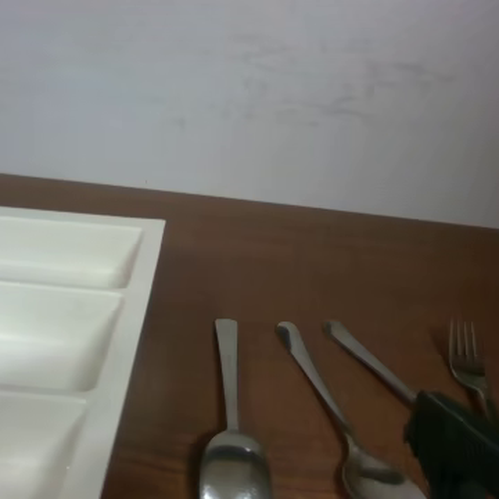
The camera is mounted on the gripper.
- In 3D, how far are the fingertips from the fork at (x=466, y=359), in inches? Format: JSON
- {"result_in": 14}
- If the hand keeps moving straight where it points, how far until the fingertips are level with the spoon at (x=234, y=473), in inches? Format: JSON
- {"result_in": 4}
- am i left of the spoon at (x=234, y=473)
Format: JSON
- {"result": true}
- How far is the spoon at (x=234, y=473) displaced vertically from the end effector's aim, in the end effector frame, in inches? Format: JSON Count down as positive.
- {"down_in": 6}
